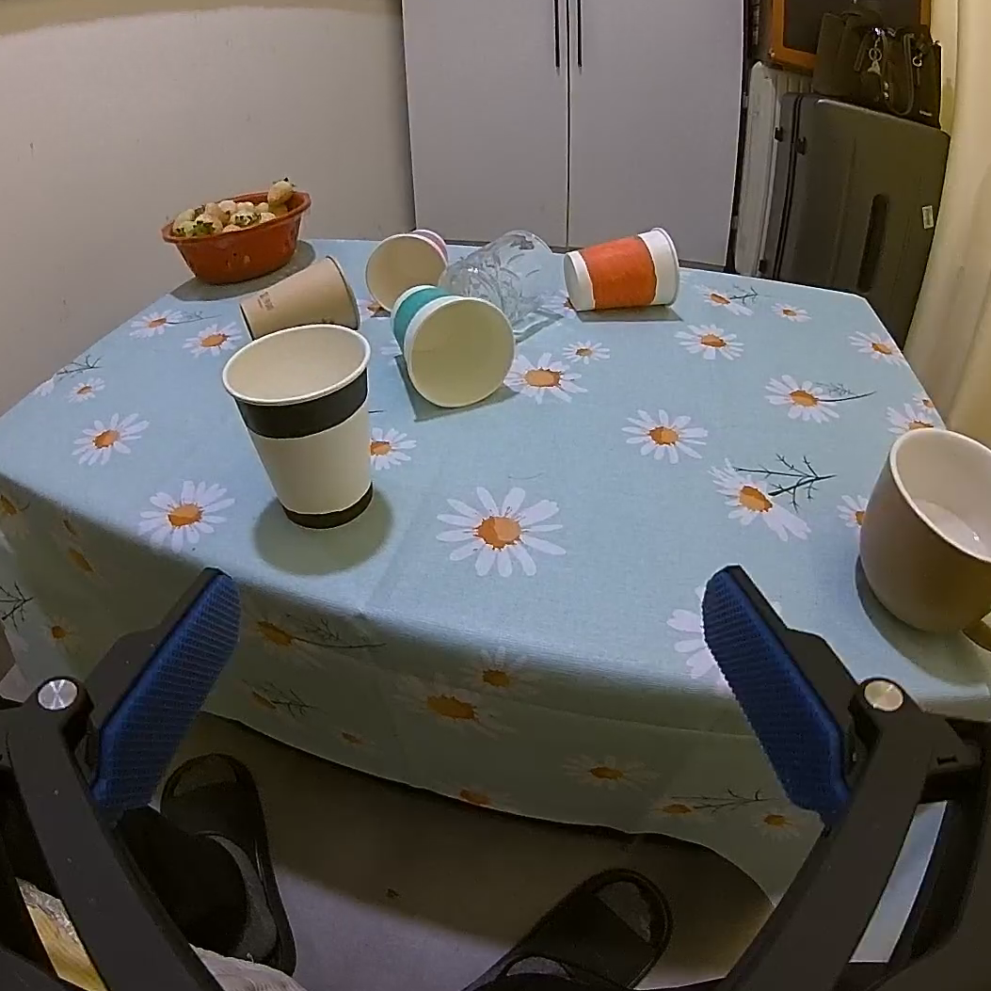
How long is the black-and-white cup @ (x=288, y=425) physically? -> approximately 10.6 cm
Depth to the orange-sleeved cup @ (x=628, y=273), please. -> approximately 47.3 cm
Width across the black-and-white cup @ (x=288, y=425), please. -> approximately 5.9 cm
